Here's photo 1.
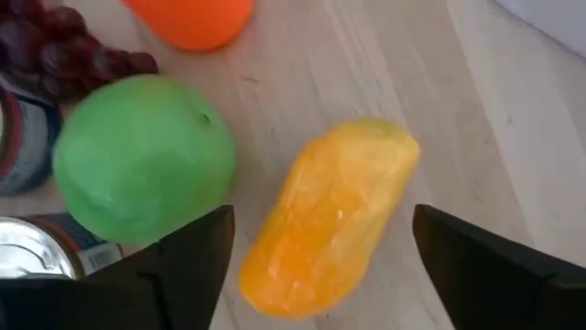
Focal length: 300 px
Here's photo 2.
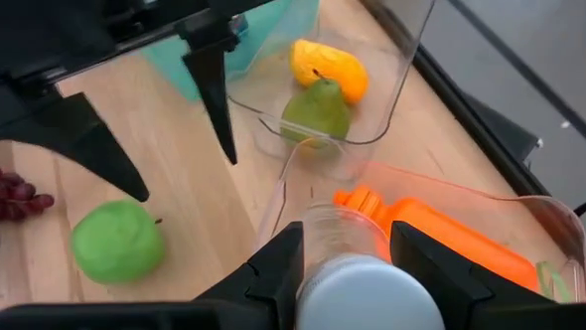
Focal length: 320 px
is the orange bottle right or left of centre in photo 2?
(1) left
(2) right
(2) right

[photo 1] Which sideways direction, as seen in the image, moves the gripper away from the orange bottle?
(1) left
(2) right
(2) right

